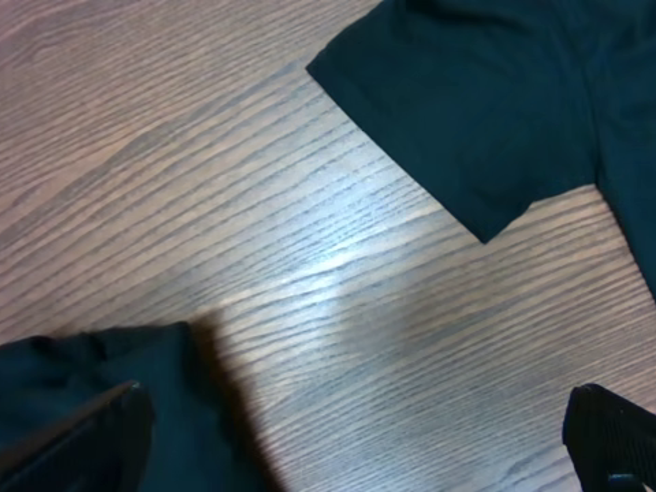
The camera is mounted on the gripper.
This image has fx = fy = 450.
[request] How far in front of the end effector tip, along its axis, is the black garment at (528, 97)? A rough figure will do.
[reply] About 21 centimeters, forward only.
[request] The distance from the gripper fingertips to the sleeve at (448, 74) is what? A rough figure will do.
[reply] Around 23 centimeters to the sleeve at (448, 74).
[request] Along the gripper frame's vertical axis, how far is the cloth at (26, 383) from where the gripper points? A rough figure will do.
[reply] Shift 12 centimeters down.
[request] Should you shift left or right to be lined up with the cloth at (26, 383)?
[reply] Left, as far as I can tell.
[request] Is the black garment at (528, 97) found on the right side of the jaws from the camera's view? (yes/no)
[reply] Yes.
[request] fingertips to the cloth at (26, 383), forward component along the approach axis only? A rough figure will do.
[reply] I'd say 13 centimeters.
